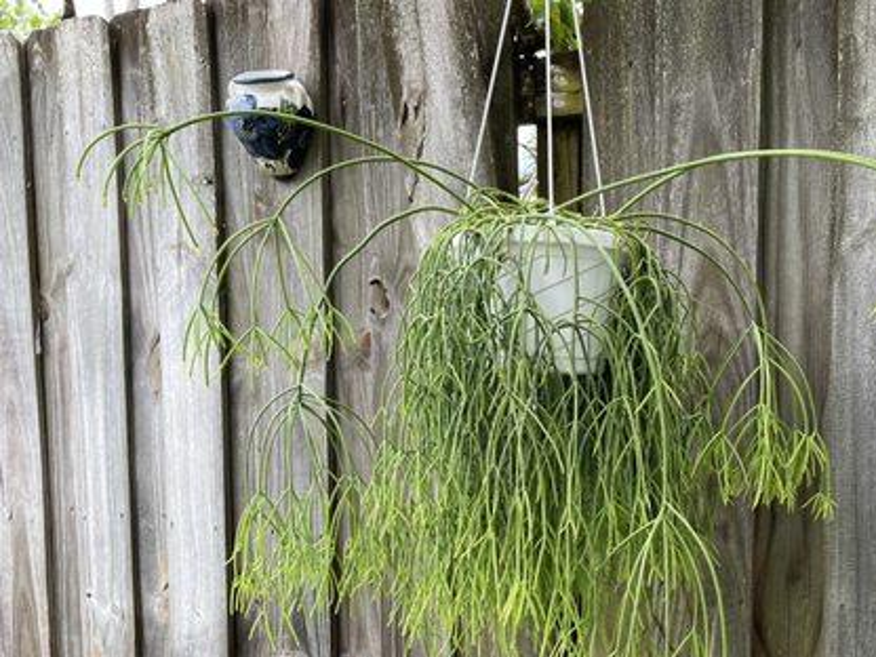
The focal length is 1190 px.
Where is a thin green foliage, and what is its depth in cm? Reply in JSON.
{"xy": [538, 443], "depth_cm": 114.4}
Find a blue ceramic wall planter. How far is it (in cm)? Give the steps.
Pixel: (266, 127)
Edge pixels: (253, 70), (289, 175)
Span in pixels = sqrt((289 - 253)^2 + (175 - 70)^2) = 111 px
Real span ≈ 13.9 cm
Depth = focal length * real span / span in pixels = 1190 * 13.9 / 111 = 149.0 cm
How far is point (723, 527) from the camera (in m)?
1.425
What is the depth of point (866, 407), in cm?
135.4
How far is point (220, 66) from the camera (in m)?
1.623
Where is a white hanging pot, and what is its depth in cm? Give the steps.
Pixel: (563, 291)
Edge pixels: (550, 222), (578, 373)
Span in pixels = sqrt((578 - 550)^2 + (373 - 222)^2) = 154 px
Real span ≈ 14.8 cm
Depth = focal length * real span / span in pixels = 1190 * 14.8 / 154 = 114.4 cm
